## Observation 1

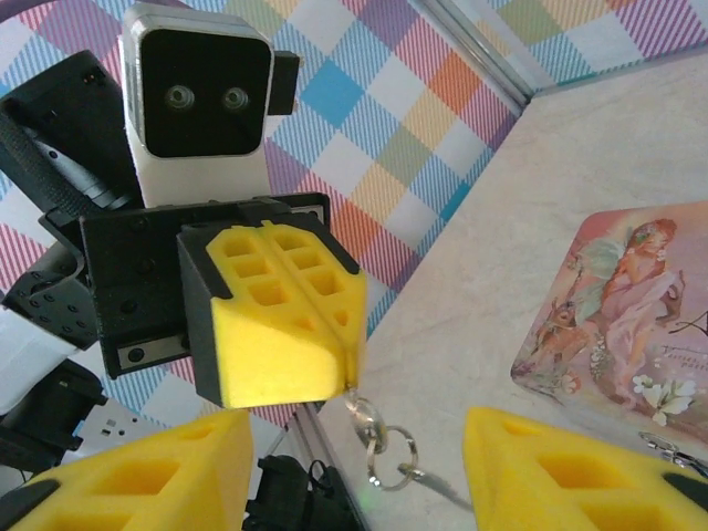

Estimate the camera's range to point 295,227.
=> Approximately 15.5 cm.
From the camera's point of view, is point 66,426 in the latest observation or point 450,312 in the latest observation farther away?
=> Point 450,312 in the latest observation.
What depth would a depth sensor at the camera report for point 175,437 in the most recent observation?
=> Approximately 7.8 cm.
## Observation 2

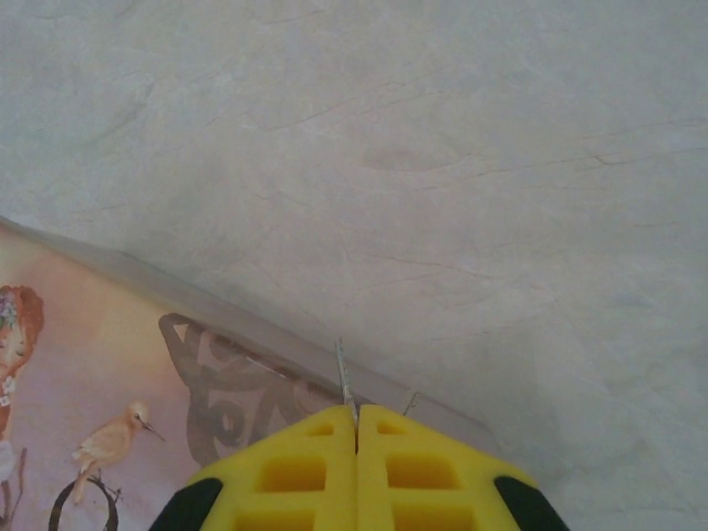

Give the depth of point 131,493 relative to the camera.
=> Approximately 13.6 cm.
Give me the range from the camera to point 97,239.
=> Approximately 26.4 cm.
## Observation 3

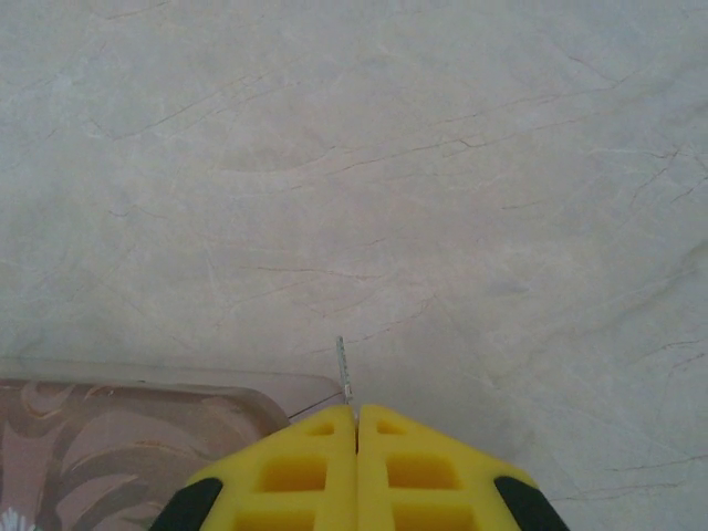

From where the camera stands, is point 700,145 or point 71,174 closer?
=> Point 700,145.
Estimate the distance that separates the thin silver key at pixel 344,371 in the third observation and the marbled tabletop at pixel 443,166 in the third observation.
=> Approximately 9.1 cm.
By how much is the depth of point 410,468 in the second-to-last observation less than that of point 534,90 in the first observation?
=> 77.6 cm.
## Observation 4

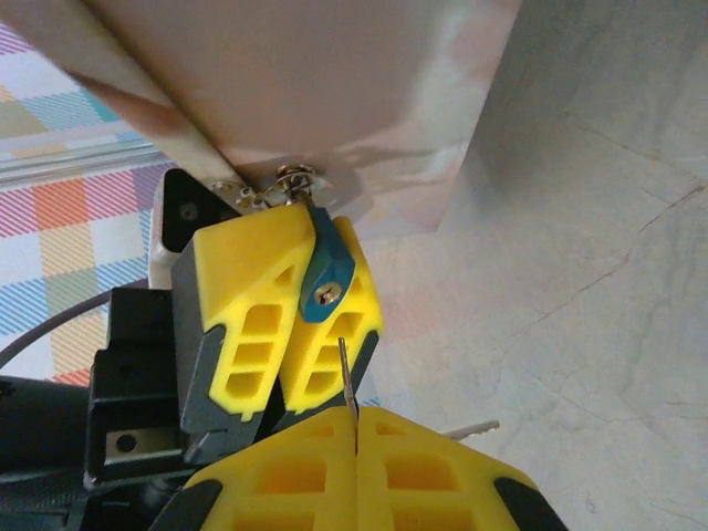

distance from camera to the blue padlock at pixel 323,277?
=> Approximately 11.4 cm.
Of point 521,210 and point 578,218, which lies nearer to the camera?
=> Point 578,218.
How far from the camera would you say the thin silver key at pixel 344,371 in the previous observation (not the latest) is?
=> Approximately 16.9 cm.
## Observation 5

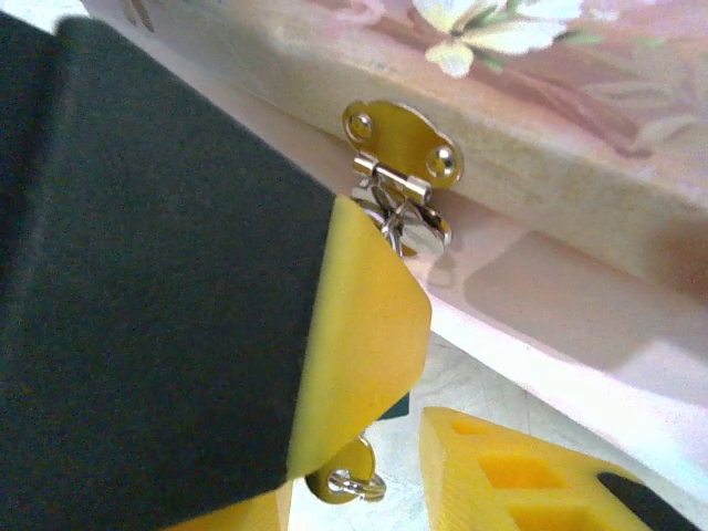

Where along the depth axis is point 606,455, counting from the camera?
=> Approximately 16.2 cm.
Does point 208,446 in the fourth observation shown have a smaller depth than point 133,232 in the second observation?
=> Yes.
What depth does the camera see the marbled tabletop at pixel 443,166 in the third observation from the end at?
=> Approximately 17.6 cm.
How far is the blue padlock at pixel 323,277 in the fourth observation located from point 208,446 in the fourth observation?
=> Approximately 6.8 cm.
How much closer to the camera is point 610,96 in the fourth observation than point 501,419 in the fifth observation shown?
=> 3.1 cm.
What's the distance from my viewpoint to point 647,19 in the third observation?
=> Approximately 16.9 cm.
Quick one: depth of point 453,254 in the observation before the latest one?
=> Approximately 29.5 cm.
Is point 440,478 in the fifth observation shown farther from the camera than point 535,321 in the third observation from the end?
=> No.
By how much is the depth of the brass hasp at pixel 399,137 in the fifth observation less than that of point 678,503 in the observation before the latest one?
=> 8.1 cm.
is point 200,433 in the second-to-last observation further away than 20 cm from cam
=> No.
